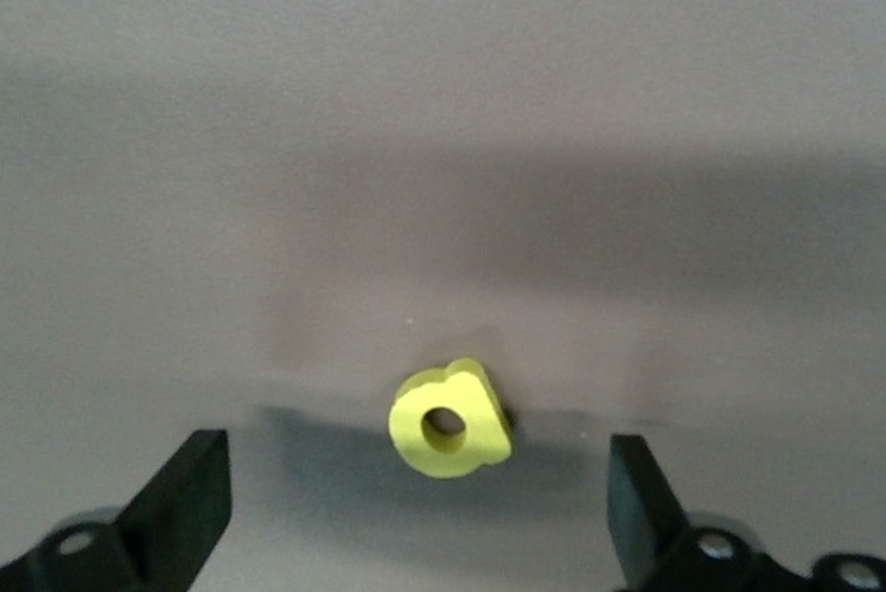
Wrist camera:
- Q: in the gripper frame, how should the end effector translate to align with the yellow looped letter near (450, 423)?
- Right by 0.006m; up by 0.010m.
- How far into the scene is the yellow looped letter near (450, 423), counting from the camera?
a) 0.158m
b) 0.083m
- a)
